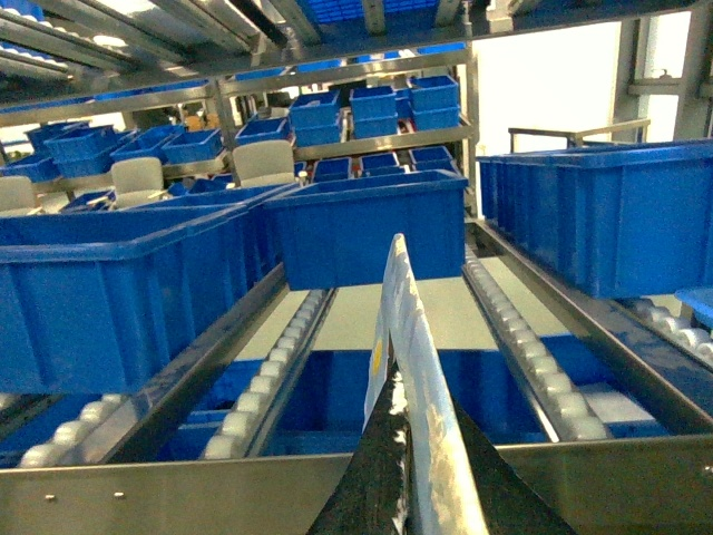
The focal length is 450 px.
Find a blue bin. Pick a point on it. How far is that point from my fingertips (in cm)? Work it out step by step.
Where the fingertips would meet: at (405, 379), depth ≈ 10.0 cm
Blue bin: at (338, 227), depth ≈ 77.6 cm
Ahead = object depth − fingertip depth = 77.6 − 10.0 = 67.6 cm
Right of the fingertips ≈ -5.8 cm
Down from the fingertips ≈ -10.8 cm
Straight-line distance = √(ahead² + right² + down²) = √(67.6² + (-5.8)² + (-10.8)²) = 68.7 cm
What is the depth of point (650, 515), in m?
0.292
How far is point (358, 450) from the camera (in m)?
0.070
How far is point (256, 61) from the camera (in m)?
1.003
